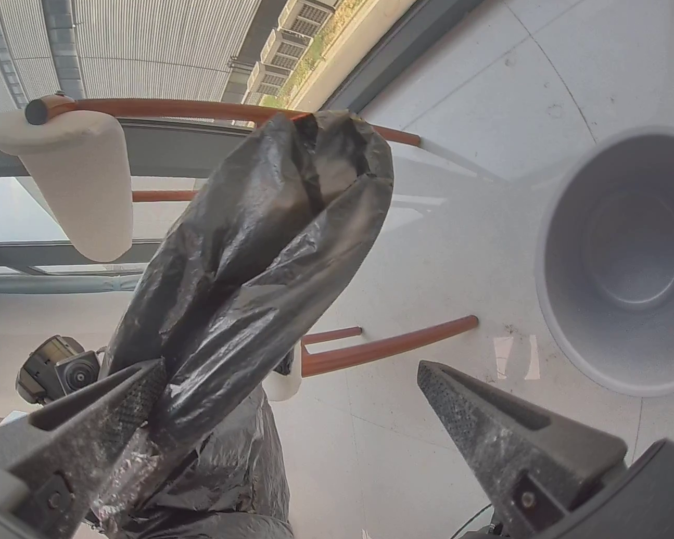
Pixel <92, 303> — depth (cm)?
203.5 centimetres.
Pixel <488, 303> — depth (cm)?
48.2 centimetres.
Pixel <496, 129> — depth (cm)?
43.6 centimetres.
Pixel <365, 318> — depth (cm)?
76.2 centimetres.
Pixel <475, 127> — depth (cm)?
46.7 centimetres.
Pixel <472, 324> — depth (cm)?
49.6 centimetres.
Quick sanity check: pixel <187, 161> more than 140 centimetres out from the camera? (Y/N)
N.
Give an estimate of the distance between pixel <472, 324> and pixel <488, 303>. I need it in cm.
5.0 centimetres.
